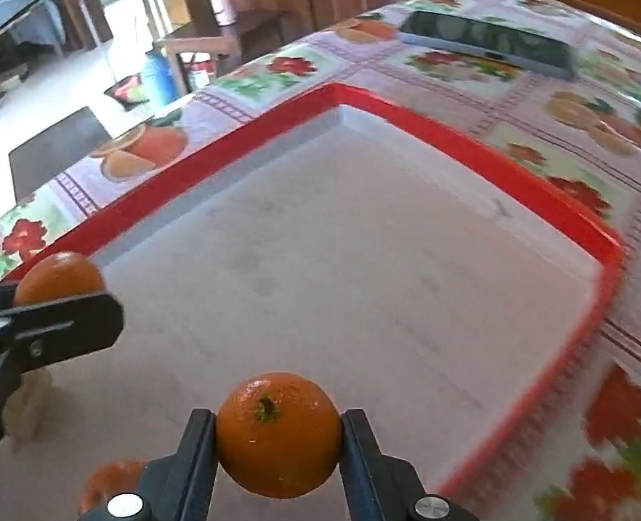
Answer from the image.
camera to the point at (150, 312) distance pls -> 0.200 meters
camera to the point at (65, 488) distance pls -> 0.144 meters
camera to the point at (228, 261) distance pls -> 0.216 meters
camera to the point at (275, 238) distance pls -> 0.223 meters
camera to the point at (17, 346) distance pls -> 0.092 meters
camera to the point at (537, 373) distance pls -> 0.162 meters
